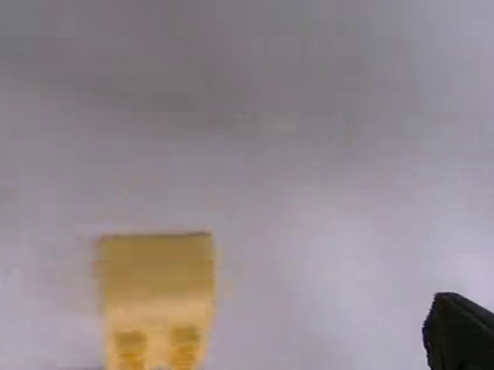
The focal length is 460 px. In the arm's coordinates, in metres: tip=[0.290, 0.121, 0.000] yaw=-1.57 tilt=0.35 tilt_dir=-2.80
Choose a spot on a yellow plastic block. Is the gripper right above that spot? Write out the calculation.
Yellow plastic block: at (155, 277)
Going straight down, the gripper lands at: (191, 176)
Gap right in the picture: about -0.013 m
Gap up in the picture: about -0.029 m
Picture right, in the arm's axes = (cos(yaw), sin(yaw)) = (cos(-1.57), sin(-1.57)) = (0.001, -1.000)
Picture up, in the arm's axes = (-sin(yaw), cos(yaw)) = (1.000, 0.001)
Move = gap right * picture right + gap up * picture up = -0.013 * (0.001, -1.000) + (-0.029) * (1.000, 0.001) = (-0.029, 0.013) m
Target = tip + move = (0.290, 0.121) + (-0.029, 0.013) = (0.261, 0.134) m
Distance to move = sqrt((-0.029)^2 + 0.013^2) = 0.032 m
Lined up (within 0.02 m)? 0.032 >= 0.02, so no
